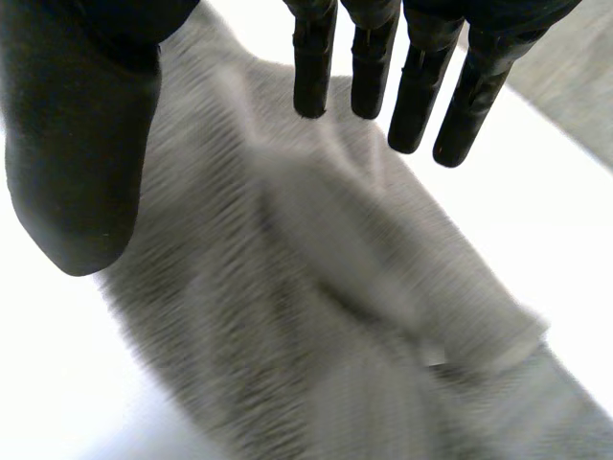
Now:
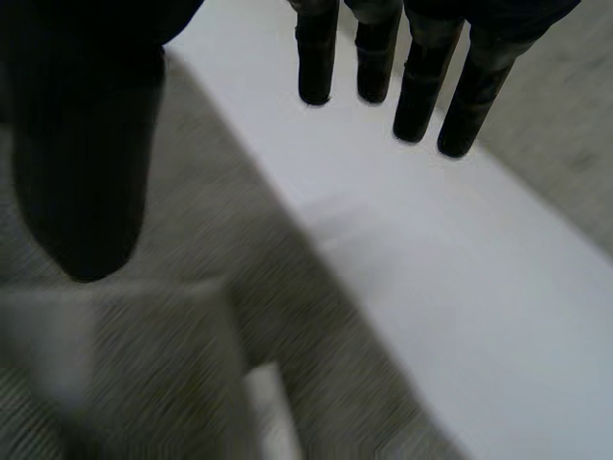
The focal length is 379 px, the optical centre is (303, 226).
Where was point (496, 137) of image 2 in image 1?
[596, 131]
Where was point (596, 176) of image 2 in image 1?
out of view
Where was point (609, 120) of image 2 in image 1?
out of view
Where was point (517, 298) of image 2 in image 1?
out of view
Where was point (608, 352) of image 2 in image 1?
out of view
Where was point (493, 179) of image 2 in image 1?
[591, 172]
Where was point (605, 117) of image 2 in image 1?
out of view
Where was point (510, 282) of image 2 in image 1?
out of view
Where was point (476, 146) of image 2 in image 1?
[572, 140]
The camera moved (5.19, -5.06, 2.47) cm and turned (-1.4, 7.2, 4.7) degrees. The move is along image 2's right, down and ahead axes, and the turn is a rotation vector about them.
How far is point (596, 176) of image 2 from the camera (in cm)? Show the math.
Match in image 1: out of view, so can't triangulate
Estimated depth ≈ 49.7 cm
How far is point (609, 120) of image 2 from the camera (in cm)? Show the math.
Match in image 1: out of view, so can't triangulate
Estimated depth ≈ 47.2 cm
